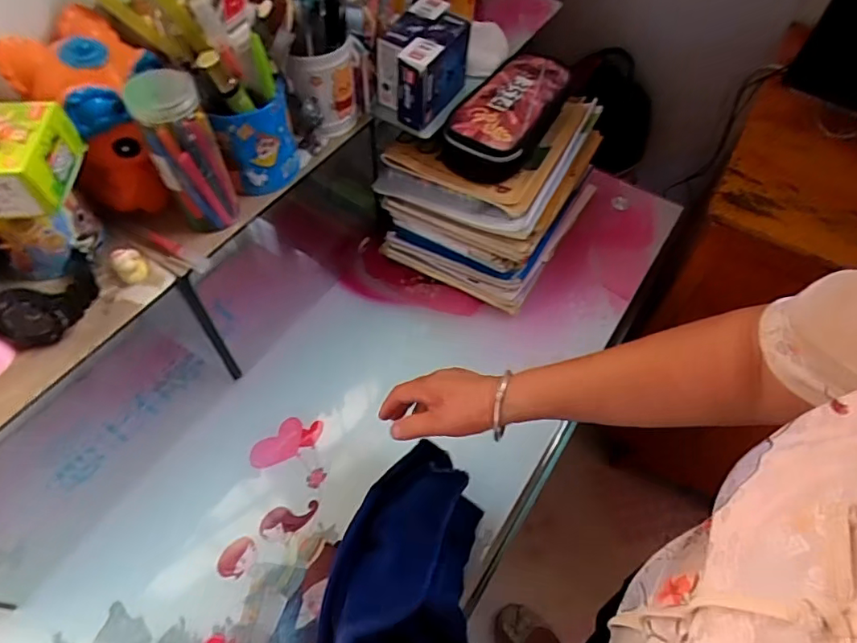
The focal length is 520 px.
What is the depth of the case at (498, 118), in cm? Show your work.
Opposite edges: (546, 57), (462, 177)
Actual size: about 18.8 cm
Size in the image = sqrt((546 - 462)^2 + (177 - 57)^2) = 146 px
Distance from the camera = focal length * actual size / size in the image = 520 * 18.8 / 146 = 67.0 cm
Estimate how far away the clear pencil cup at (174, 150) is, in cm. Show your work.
Opposite edges: (148, 70), (225, 228)
Actual size: about 15.8 cm
Size in the image = sqrt((225 - 148)^2 + (228 - 70)^2) = 176 px
Distance from the camera = focal length * actual size / size in the image = 520 * 15.8 / 176 = 46.7 cm
